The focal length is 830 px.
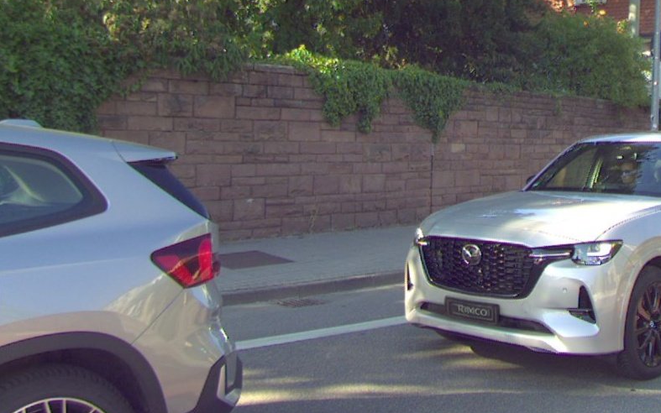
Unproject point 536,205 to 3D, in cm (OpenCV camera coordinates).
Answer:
(145, 0, 574)

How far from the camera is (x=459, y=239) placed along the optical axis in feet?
19.0

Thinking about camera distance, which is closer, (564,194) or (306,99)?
(564,194)

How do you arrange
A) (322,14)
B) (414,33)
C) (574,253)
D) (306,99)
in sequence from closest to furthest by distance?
(574,253)
(306,99)
(322,14)
(414,33)

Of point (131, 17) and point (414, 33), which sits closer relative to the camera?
point (131, 17)

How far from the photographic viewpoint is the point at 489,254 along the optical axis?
5.53 m

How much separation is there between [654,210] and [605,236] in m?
0.63

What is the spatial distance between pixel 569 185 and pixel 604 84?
13484mm

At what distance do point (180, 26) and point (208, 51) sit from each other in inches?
19.9

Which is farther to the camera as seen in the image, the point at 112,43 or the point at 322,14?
the point at 322,14

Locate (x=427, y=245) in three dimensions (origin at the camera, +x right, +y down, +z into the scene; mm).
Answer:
(712, 272, 5983)

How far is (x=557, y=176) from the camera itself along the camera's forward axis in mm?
7302

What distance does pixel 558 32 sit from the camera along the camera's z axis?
770 inches

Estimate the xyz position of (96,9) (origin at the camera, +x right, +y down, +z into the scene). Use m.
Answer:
(-2.91, -2.40, 10.73)

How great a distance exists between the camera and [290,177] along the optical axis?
484 inches

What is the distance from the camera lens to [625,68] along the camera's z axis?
19.1 m

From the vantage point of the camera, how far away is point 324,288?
9.22 metres

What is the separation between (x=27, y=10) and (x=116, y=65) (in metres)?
1.13

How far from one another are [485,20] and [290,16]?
461cm

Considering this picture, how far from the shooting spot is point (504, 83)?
15.8 meters

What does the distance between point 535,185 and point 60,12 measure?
666 cm

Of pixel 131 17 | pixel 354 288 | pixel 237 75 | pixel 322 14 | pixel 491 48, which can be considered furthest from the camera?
pixel 491 48

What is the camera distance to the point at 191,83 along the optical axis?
11.2 m
